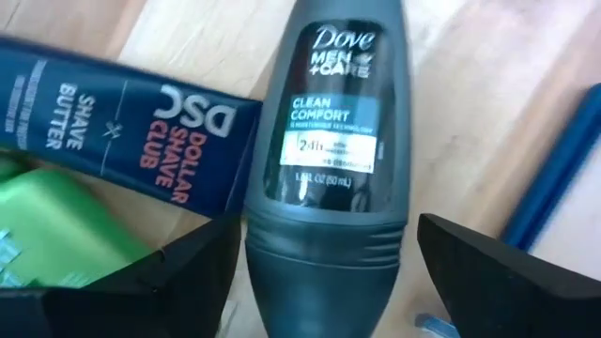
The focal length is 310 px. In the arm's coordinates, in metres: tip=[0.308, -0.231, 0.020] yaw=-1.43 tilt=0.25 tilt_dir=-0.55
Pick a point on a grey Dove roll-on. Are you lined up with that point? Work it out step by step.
Grey Dove roll-on: at (334, 141)
Going straight down, the gripper lands at: (331, 224)
Gap right in the picture ≈ -0.006 m
Gap up in the picture ≈ 0.031 m
Picture right, in the arm's axes = (cos(yaw), sin(yaw)) = (cos(-1.43), sin(-1.43)) = (0.140, -0.990)
Picture up, in the arm's axes = (-sin(yaw), cos(yaw)) = (0.990, 0.140)
Move = gap right × picture right + gap up × picture up = -0.006 × (0.140, -0.990) + 0.031 × (0.990, 0.140) = (0.030, 0.010) m
Goal = tip + move = (0.308, -0.231) + (0.030, 0.010) = (0.338, -0.221) m
Distance to move = √(0.030² + 0.010²) = 0.032 m
Lined up (within 0.02 m)? 0.032 ≥ 0.02, so no
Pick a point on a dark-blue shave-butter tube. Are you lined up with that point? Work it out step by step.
Dark-blue shave-butter tube: at (123, 122)
Going straight down, the gripper lands at: (331, 224)
Gap right in the picture ≈ -0.064 m
Gap up in the picture ≈ 0.037 m
Picture right, in the arm's axes = (cos(yaw), sin(yaw)) = (cos(-1.43), sin(-1.43)) = (0.140, -0.990)
Picture up, in the arm's axes = (-sin(yaw), cos(yaw)) = (0.990, 0.140)
Move = gap right × picture right + gap up × picture up = -0.064 × (0.140, -0.990) + 0.037 × (0.990, 0.140) = (0.028, 0.069) m
Goal = tip + move = (0.308, -0.231) + (0.028, 0.069) = (0.336, -0.162) m
Distance to move = √(0.028² + 0.069²) = 0.074 m
Lined up (within 0.02 m)? 0.074 ≥ 0.02, so no
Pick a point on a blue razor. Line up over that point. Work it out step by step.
Blue razor: at (554, 178)
Going straight down, the gripper lands at: (331, 224)
Gap right in the picture ≈ 0.084 m
Gap up in the picture ≈ 0.015 m
Picture right, in the arm's axes = (cos(yaw), sin(yaw)) = (cos(-1.43), sin(-1.43)) = (0.140, -0.990)
Picture up, in the arm's axes = (-sin(yaw), cos(yaw)) = (0.990, 0.140)
Move = gap right × picture right + gap up × picture up = 0.084 × (0.140, -0.990) + 0.015 × (0.990, 0.140) = (0.027, -0.081) m
Goal = tip + move = (0.308, -0.231) + (0.027, -0.081) = (0.335, -0.312) m
Distance to move = √(0.027² + (-0.081)²) = 0.085 m
Lined up already (within 0.02 m)? 0.085 ≥ 0.02, so no
